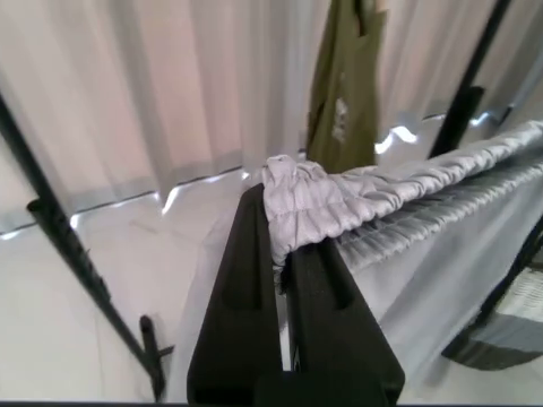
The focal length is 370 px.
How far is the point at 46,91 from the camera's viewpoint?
1.06 meters

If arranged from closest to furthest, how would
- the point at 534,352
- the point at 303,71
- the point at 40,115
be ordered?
the point at 534,352
the point at 40,115
the point at 303,71

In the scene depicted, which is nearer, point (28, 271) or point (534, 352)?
point (534, 352)

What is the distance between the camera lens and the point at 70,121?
3.791 ft

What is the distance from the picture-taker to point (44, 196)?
1.551ft

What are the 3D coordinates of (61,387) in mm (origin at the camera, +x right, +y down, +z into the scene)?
(-590, 519, 979)

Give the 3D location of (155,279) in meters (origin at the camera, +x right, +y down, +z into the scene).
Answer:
(-0.397, 0.262, 1.228)

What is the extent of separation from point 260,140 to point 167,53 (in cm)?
47.6

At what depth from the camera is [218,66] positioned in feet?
4.05

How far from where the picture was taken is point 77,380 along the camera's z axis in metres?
0.99

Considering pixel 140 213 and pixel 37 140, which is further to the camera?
pixel 140 213

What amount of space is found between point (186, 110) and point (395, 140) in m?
1.03

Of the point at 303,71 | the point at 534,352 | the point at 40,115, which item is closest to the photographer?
the point at 534,352

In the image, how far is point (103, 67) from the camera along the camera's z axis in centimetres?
107.8

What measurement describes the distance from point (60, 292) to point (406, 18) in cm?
154.5

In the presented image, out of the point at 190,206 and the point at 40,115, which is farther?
the point at 190,206

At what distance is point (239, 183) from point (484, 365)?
3.366 feet

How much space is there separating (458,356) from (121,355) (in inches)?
37.71

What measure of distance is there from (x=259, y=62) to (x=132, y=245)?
2.619 feet

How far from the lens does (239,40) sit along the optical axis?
1.20m

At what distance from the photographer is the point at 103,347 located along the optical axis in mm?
1062

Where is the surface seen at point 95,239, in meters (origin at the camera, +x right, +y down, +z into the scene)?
(-0.663, 0.135, 1.332)

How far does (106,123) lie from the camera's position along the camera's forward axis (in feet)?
3.97
